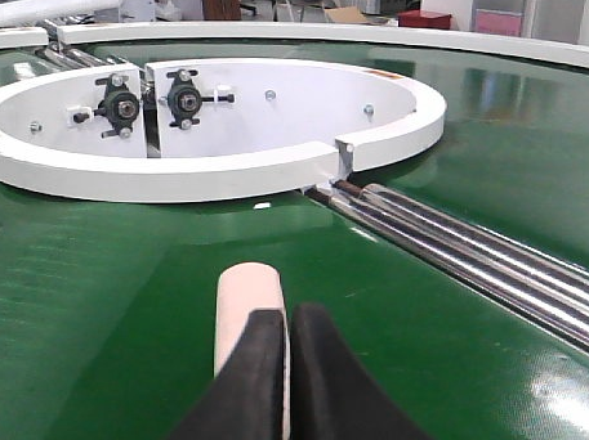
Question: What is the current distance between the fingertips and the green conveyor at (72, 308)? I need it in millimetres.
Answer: 373

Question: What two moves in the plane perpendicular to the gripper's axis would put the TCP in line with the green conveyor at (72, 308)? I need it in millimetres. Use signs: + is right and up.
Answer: (-148, -169)

